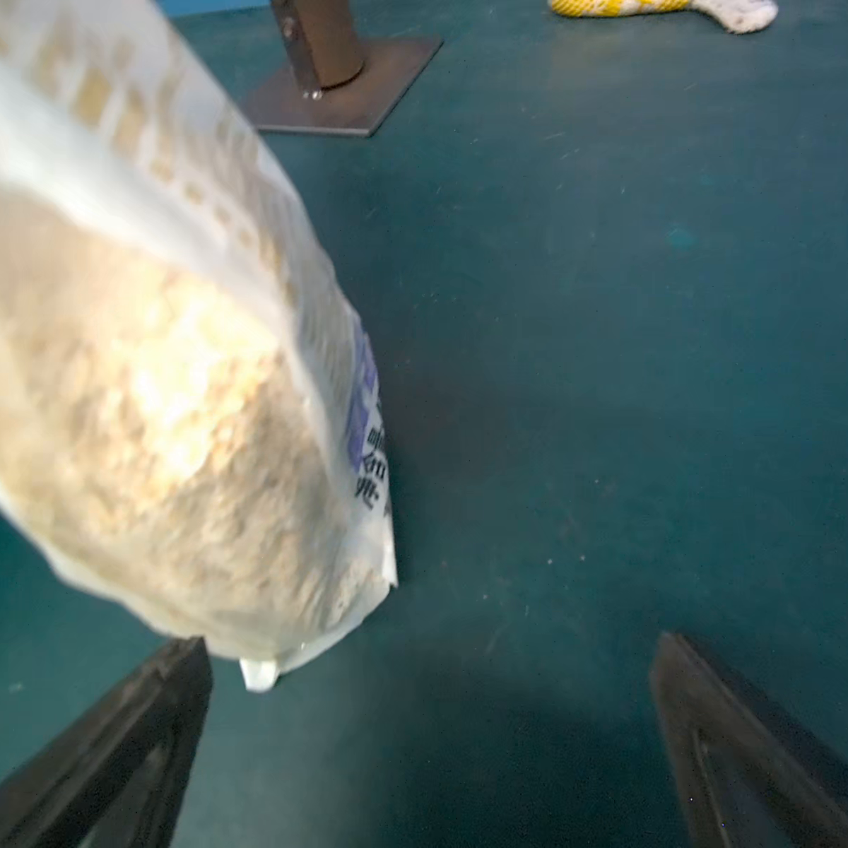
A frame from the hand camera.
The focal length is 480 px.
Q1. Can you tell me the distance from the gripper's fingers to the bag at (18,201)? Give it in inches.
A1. about 3.9 inches

